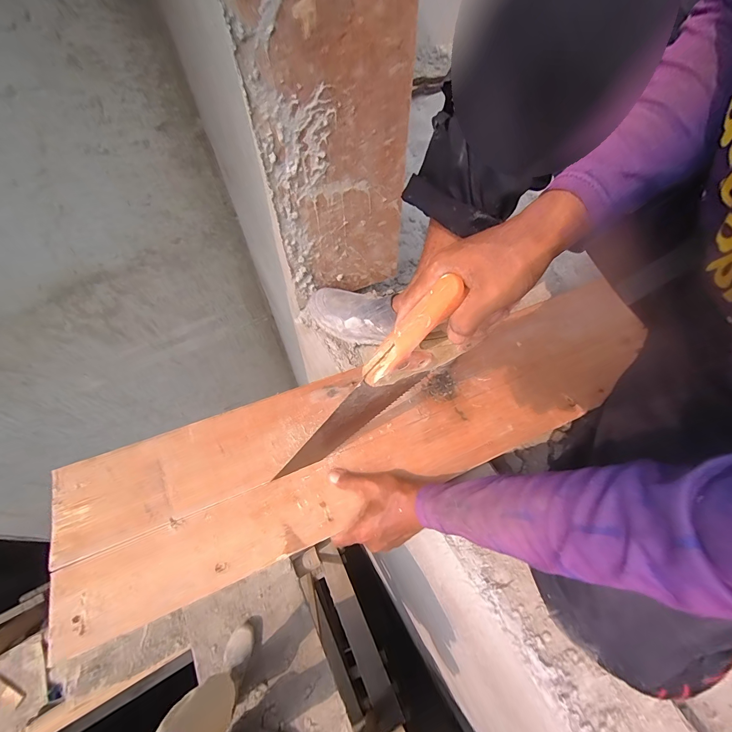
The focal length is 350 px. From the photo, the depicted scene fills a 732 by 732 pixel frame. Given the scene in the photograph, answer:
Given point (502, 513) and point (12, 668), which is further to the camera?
point (12, 668)

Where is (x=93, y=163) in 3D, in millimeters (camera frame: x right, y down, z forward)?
(-481, -357, 610)

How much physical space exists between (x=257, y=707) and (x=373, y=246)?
1584 millimetres

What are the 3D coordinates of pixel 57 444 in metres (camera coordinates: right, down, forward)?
(-0.939, 0.240, 1.053)

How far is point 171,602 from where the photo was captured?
1.266 ft

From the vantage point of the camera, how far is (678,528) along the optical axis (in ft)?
0.686

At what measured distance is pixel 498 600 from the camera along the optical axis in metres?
0.416

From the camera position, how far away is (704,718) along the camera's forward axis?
1.317 feet

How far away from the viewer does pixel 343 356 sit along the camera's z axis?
587 mm

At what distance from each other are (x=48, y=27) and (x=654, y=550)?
90.5cm

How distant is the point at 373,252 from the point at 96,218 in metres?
0.551

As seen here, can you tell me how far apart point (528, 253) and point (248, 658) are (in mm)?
1578

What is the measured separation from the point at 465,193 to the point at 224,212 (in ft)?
1.995

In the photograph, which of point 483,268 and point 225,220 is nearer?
point 483,268

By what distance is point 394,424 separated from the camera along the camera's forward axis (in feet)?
1.704

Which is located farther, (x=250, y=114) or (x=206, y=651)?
(x=206, y=651)

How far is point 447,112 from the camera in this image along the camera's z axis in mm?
392

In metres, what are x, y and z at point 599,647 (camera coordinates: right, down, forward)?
(0.212, 0.255, 0.314)

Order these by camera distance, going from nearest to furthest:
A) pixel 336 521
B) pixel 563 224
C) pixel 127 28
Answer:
1. pixel 563 224
2. pixel 336 521
3. pixel 127 28

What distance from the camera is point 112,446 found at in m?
1.171

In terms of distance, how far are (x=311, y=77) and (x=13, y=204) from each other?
23.56 inches

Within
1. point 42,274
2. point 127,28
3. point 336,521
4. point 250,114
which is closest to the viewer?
point 250,114

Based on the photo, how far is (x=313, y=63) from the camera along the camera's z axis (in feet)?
1.178
